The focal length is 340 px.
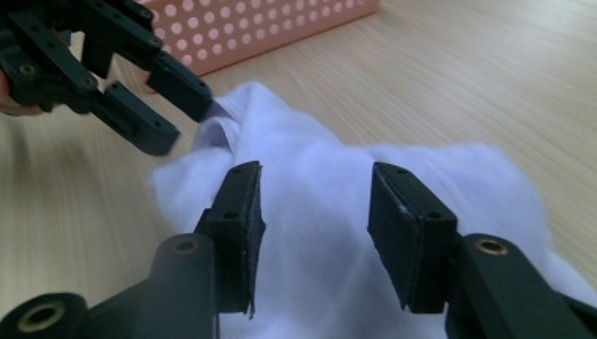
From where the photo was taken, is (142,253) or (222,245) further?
(142,253)

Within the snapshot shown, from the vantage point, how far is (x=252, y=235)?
0.268 feet

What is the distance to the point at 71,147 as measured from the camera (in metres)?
0.28

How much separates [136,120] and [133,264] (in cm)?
9.2

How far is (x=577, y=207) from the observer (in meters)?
0.21

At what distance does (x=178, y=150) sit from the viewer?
265 millimetres

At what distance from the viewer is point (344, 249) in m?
0.16

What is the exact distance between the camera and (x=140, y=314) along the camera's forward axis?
5.1cm

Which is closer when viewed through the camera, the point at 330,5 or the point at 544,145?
the point at 544,145

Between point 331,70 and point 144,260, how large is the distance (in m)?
0.23

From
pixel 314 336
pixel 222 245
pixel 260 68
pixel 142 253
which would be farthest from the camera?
pixel 260 68

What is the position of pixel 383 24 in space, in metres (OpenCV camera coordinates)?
(0.092, -0.157, 0.372)

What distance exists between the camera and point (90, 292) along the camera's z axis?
0.19 m

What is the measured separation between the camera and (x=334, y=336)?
15.6 cm

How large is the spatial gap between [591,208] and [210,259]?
0.24m

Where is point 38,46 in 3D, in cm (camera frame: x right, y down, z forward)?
(-12.0, -5.7, 15.2)

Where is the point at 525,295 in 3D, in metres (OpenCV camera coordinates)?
(0.036, 0.020, 0.056)

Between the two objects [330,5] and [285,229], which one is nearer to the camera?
[285,229]

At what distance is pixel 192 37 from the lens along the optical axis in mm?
302

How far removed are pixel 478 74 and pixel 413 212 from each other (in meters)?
0.27

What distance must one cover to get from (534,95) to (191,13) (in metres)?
0.29

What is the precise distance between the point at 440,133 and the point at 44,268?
0.924ft

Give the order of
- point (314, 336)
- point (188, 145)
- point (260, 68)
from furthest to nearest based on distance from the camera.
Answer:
point (260, 68)
point (188, 145)
point (314, 336)
